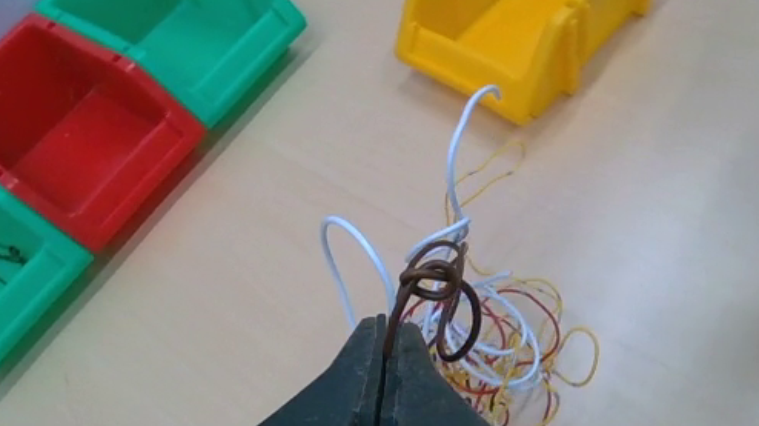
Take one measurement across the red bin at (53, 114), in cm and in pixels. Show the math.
True size ~ 12.0 cm
Edges: (8, 188), (118, 54)
Apparent size = sqrt((118 - 8)**2 + (188 - 54)**2) = 173 px
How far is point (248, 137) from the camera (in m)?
0.473
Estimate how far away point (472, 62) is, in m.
0.403
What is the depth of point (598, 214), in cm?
37.9
